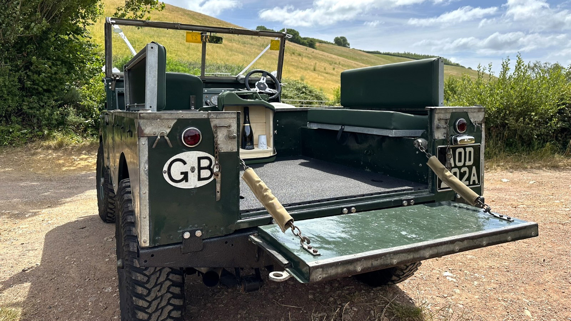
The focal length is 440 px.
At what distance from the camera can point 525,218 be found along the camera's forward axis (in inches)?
197

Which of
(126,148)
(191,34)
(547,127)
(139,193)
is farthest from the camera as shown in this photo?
(547,127)

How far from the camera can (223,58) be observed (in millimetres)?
4918

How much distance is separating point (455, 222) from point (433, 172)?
0.53 meters

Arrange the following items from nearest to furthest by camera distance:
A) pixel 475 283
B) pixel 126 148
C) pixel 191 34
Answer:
pixel 126 148, pixel 475 283, pixel 191 34

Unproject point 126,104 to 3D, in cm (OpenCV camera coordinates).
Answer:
(-118, -42, 323)

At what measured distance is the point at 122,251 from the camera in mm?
2363

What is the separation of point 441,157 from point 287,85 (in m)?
19.6

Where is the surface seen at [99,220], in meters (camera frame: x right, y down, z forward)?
(-2.25, 0.72, 5.26)

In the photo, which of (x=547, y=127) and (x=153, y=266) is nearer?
(x=153, y=266)

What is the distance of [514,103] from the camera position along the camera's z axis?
8719 millimetres

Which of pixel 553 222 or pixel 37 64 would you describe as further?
pixel 37 64

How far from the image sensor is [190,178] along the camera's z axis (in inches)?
79.9

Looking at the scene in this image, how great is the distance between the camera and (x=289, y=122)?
4.41 meters

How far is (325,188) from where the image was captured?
287 centimetres

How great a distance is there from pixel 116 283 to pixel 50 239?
161cm

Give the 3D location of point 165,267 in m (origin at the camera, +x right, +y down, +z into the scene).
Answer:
(-0.59, 0.53, 2.14)

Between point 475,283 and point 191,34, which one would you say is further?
point 191,34

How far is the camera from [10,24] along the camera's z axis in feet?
32.9

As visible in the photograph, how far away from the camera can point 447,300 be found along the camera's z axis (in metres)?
3.04

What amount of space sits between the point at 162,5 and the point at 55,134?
4507 millimetres

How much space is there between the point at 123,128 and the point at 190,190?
0.71 m

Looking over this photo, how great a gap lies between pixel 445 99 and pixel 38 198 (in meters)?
10.2
